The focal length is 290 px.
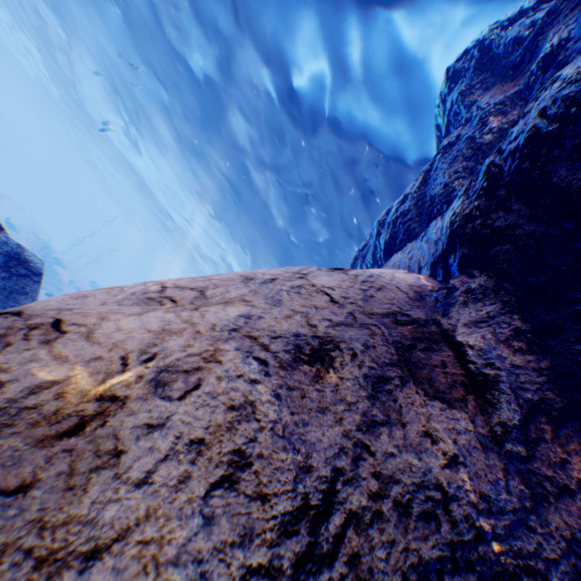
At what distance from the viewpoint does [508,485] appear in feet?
5.32

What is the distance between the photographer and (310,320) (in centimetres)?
192

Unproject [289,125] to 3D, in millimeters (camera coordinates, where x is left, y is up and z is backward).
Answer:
(43, 5224, -9211)

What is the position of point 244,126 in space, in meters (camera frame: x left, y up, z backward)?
(1.71, 6.12, -10.85)

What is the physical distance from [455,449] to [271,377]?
1072mm

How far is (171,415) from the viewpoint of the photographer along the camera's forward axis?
1.06 m

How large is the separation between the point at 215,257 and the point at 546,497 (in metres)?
26.2

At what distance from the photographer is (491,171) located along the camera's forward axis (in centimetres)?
220

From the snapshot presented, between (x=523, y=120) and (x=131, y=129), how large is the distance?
2400 cm

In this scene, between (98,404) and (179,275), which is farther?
(179,275)

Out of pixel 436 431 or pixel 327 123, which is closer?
pixel 436 431

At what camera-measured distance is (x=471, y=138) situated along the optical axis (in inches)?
120

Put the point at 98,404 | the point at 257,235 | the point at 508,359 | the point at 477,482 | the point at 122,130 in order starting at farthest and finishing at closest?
the point at 122,130
the point at 257,235
the point at 508,359
the point at 477,482
the point at 98,404

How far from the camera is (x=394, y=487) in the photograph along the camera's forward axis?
137cm

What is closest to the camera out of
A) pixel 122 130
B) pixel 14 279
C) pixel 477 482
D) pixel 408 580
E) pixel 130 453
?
pixel 130 453

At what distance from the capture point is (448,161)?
3219 mm

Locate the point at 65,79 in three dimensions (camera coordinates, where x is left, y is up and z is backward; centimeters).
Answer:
(1797, 1688, -2323)

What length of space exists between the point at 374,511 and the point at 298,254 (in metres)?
13.5

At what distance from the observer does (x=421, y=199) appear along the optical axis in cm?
346

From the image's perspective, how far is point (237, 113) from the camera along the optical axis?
10.6m

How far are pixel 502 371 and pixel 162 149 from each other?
2114 centimetres

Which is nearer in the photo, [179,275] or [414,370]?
[414,370]

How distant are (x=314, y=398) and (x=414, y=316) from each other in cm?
113
